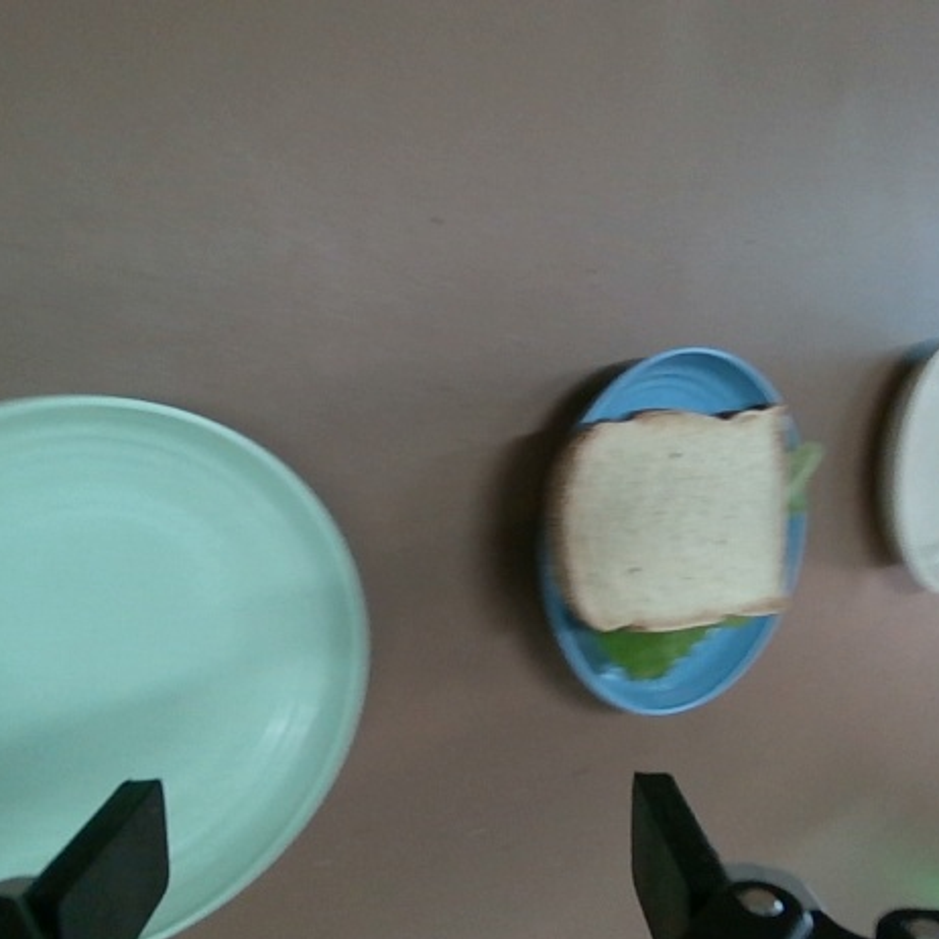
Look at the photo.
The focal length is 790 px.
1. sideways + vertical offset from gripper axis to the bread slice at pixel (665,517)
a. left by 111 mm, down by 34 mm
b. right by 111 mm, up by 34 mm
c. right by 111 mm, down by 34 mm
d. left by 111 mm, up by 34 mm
b. right by 111 mm, up by 34 mm
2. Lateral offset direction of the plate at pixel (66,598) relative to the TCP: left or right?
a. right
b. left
b. left
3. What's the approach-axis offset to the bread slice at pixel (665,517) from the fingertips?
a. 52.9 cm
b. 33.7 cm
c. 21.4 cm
c. 21.4 cm
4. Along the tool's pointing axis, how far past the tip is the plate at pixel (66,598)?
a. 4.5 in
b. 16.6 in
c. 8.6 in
a. 4.5 in
